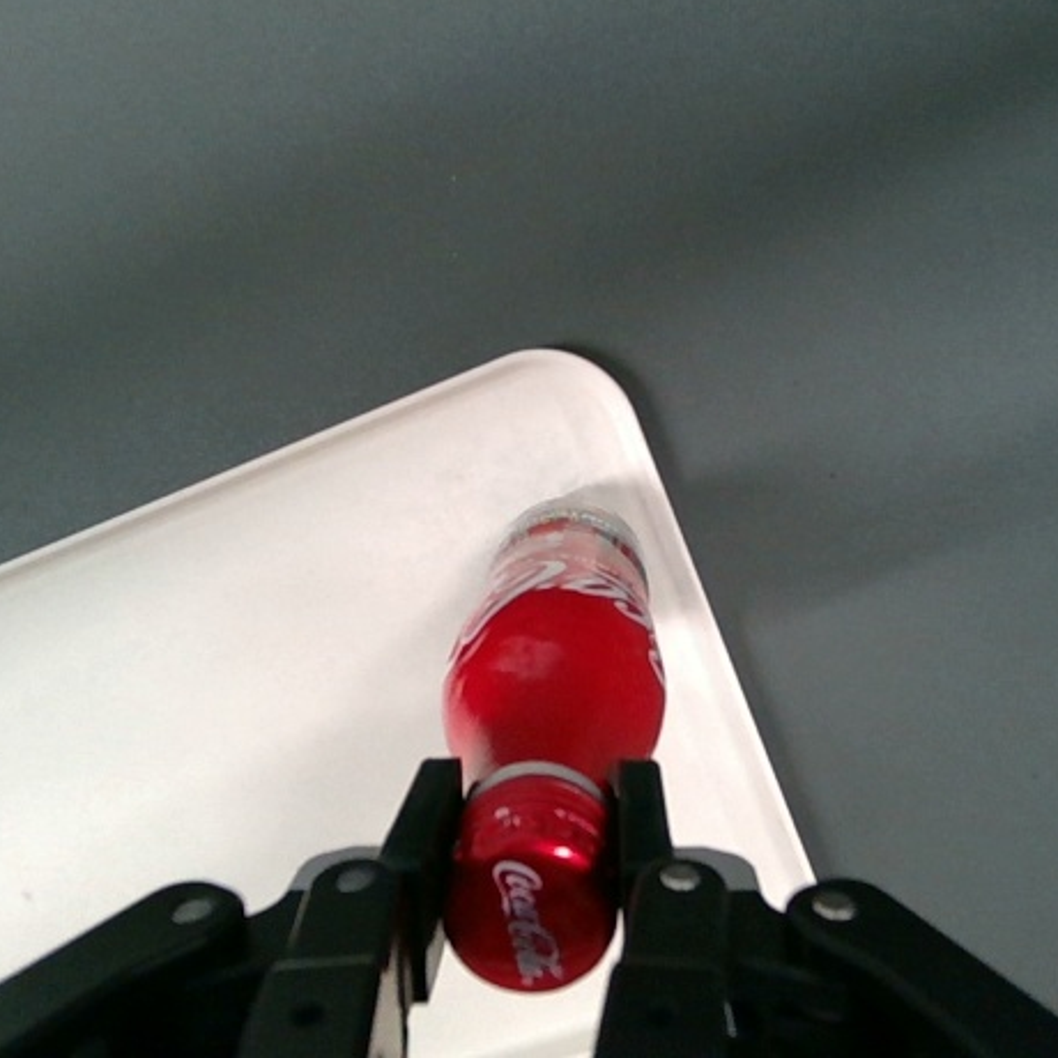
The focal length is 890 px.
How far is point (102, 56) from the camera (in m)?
0.295
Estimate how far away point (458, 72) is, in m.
0.293
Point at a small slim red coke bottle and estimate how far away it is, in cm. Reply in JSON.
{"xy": [550, 670], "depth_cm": 17.9}
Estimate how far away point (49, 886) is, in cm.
34.7
